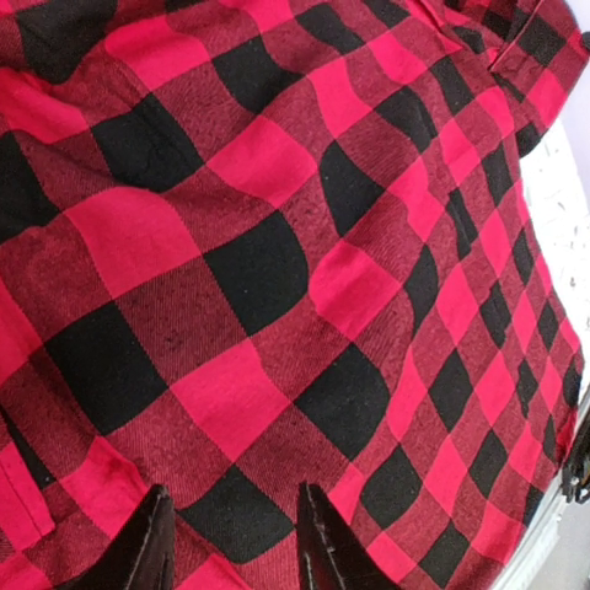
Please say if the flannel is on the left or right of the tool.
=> left
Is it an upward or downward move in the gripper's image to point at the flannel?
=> up
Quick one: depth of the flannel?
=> 6.2 inches
